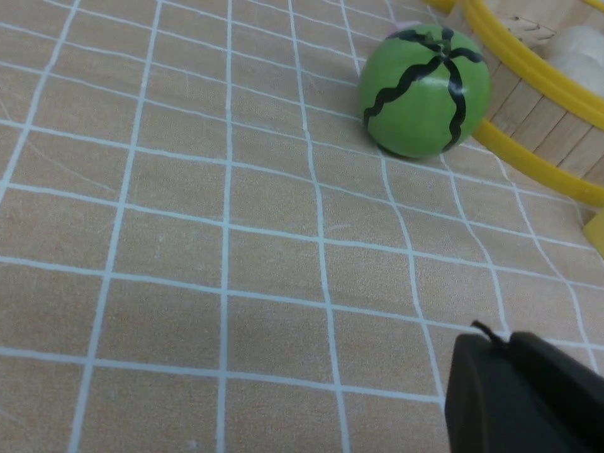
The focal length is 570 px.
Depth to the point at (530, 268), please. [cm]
32.7
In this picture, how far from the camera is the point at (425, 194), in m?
0.342
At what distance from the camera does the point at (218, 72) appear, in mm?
360
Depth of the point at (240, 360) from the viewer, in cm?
22.4
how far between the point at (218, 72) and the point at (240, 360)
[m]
0.205
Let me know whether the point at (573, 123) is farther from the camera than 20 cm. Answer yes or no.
yes
